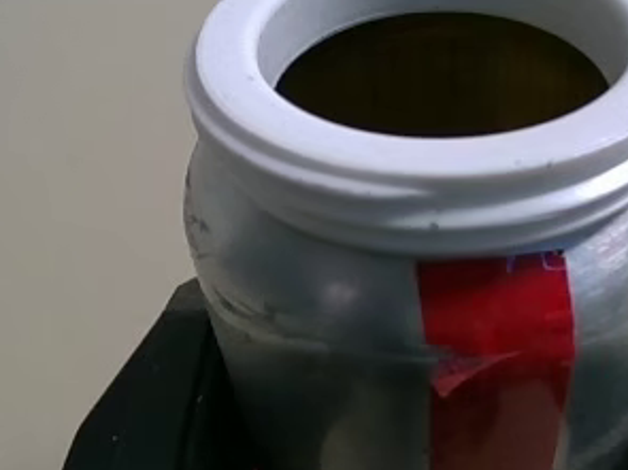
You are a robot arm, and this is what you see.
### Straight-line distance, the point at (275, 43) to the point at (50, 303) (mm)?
140 millimetres.

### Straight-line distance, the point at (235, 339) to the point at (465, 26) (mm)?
41 millimetres.

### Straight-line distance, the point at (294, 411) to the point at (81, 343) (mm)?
126 millimetres.

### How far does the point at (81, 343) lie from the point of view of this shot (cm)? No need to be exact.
20 centimetres.

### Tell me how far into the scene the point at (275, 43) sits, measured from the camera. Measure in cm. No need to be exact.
8 centimetres.

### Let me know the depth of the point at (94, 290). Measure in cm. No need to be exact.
21 centimetres.

